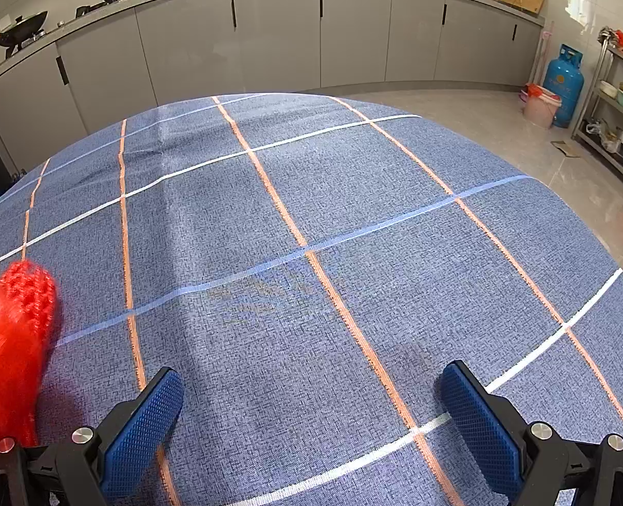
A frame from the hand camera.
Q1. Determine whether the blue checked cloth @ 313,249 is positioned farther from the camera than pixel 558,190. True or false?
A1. false

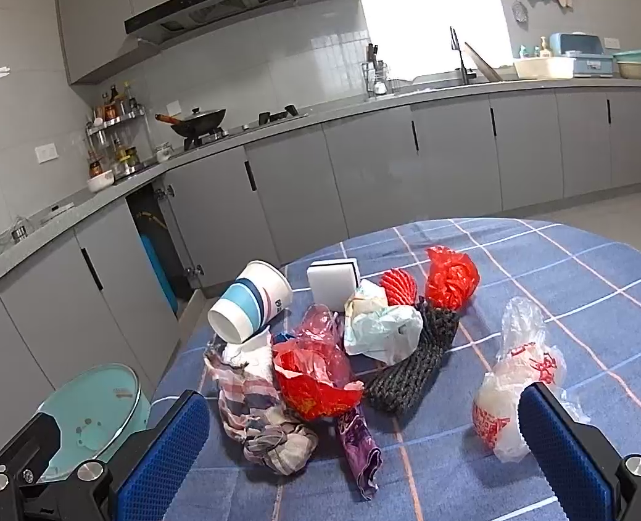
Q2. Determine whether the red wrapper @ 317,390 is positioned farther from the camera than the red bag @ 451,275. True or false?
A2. false

